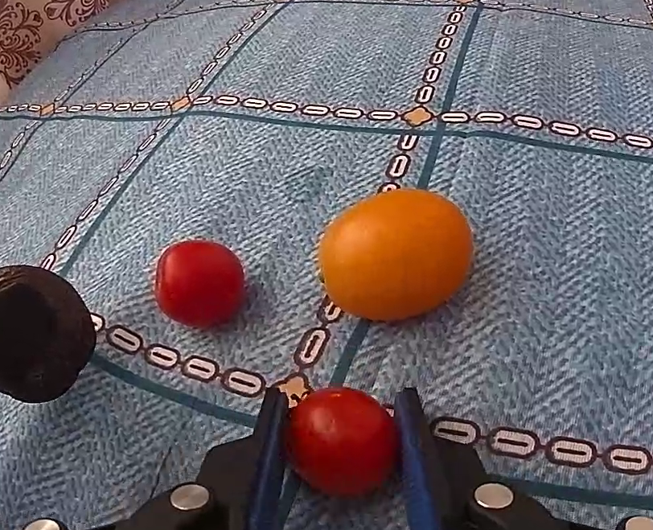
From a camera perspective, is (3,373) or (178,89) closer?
(3,373)

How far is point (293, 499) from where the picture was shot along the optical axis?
0.385ft

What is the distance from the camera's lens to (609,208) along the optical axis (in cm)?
15.2

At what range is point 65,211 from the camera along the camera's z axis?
8.56 inches

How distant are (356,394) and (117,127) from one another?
219mm

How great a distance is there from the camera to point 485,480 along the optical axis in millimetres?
83

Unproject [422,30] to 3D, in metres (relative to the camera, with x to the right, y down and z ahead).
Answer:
(0.052, -0.130, 0.249)

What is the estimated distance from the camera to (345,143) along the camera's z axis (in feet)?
0.662

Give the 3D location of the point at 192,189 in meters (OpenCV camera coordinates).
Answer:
(-0.056, -0.032, 0.201)

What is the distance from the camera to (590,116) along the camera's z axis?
7.12 inches

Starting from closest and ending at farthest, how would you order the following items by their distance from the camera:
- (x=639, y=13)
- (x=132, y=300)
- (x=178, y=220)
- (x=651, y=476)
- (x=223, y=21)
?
(x=651, y=476) → (x=132, y=300) → (x=178, y=220) → (x=639, y=13) → (x=223, y=21)

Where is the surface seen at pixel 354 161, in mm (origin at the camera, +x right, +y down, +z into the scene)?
(11, -41, 194)

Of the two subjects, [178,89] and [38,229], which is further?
[178,89]

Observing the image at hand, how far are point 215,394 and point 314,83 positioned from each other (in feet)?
0.526

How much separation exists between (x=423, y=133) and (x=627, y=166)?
84mm

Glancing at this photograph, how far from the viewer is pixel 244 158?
20.7cm

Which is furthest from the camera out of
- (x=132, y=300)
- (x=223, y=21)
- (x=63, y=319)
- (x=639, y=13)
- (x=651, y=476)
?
(x=223, y=21)

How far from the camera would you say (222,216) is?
18.8 cm

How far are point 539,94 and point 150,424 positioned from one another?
0.654 feet

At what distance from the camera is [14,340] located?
108 millimetres

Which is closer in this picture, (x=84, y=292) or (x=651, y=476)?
(x=651, y=476)

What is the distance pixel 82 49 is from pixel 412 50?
289 millimetres
